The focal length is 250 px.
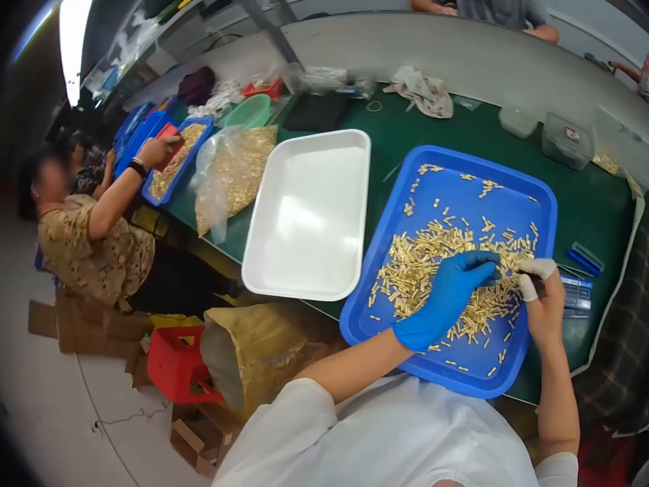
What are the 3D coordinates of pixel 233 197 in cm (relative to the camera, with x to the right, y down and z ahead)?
(-21.8, -11.0, 56.1)

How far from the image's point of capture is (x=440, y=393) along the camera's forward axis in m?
0.272

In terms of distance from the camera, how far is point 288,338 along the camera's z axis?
0.847m

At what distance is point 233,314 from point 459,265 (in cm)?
72.0

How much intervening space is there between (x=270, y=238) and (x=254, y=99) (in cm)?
46.4

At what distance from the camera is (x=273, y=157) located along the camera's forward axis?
543 mm

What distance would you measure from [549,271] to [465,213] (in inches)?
7.41

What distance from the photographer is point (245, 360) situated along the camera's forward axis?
0.691 metres

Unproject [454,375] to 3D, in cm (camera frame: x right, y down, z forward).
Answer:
(19.5, 20.2, 30.3)

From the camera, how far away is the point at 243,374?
0.676m

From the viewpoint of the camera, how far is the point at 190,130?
2.710 feet

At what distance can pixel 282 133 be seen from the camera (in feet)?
2.056

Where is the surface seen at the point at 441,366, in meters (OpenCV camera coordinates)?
(0.177, 0.189, 0.319)

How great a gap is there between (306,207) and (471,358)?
47.1 centimetres

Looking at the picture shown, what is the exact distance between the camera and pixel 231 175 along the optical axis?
561 mm

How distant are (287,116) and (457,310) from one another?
0.622 metres

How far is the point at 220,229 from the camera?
542mm

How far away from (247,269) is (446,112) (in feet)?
1.773
